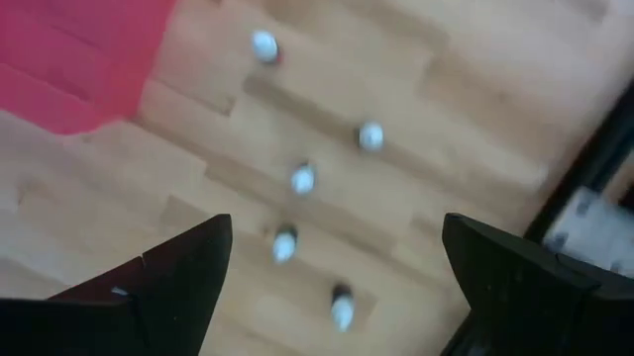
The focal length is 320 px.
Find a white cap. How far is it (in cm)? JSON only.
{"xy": [263, 40], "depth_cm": 22.4}
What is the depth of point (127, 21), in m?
0.263
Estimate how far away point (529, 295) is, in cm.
7.1
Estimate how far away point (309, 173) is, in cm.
24.8
